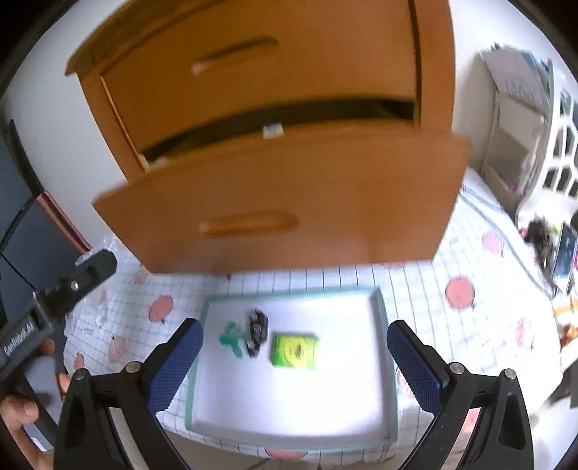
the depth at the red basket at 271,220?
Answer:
No red basket visible.
Depth to the white tray at 383,325, please.
Answer:
0.297 meters.
Give a pixel on the teal scrap, and its distance along the optical axis in m.
Answer:
231,339, 0.326 meters
